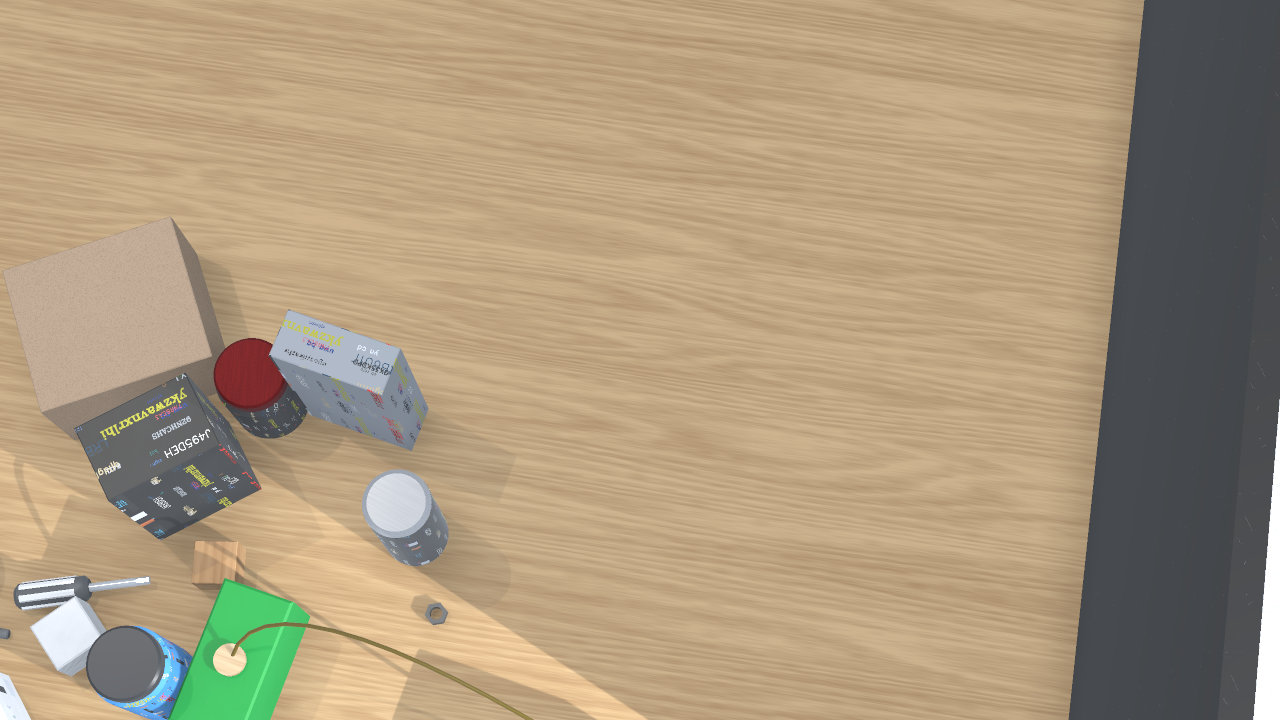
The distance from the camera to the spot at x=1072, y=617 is 167 centimetres.
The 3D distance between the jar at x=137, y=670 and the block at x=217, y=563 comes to 14 centimetres.
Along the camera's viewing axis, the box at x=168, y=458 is 154 centimetres out.
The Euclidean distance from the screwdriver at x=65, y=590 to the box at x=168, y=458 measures 20 centimetres.
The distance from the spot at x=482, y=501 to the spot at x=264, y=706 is 24 centimetres.
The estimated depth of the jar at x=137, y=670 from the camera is 154 centimetres.
